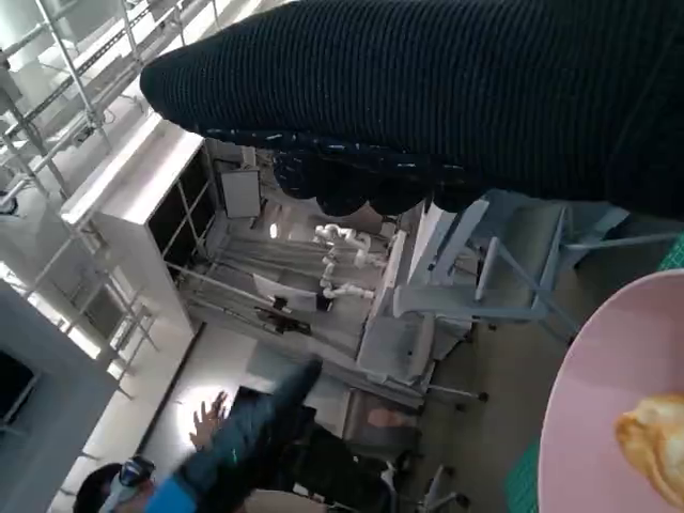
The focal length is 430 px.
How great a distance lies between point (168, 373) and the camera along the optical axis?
4205mm

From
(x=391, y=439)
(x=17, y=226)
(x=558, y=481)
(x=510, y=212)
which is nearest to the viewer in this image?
(x=558, y=481)

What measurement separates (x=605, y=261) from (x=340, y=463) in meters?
1.854

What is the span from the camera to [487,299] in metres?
1.399

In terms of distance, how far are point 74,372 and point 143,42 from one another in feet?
8.316

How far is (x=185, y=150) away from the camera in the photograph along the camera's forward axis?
138.19 inches

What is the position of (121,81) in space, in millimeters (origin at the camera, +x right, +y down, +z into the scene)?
(-1577, -1245, 3073)

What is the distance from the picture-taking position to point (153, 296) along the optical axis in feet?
13.376

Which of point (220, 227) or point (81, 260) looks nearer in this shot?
point (81, 260)

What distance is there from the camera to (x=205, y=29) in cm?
378.2

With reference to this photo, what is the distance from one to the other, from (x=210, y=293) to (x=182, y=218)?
800 mm

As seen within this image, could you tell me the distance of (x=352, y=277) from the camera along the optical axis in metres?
4.276

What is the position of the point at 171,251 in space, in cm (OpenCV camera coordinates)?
(-166.9, -3.2, 423.1)

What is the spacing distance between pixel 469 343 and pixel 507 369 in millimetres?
790

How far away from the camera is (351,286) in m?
4.198

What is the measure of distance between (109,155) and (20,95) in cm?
60.4

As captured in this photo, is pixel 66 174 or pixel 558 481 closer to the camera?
pixel 558 481

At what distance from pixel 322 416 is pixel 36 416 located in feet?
7.518

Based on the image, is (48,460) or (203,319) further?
(203,319)

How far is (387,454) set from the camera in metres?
3.966

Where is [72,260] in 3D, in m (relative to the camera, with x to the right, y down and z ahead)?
(-1.983, 0.039, 3.156)

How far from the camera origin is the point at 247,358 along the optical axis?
4330 millimetres

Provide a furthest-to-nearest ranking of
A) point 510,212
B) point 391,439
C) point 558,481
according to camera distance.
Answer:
point 391,439
point 510,212
point 558,481
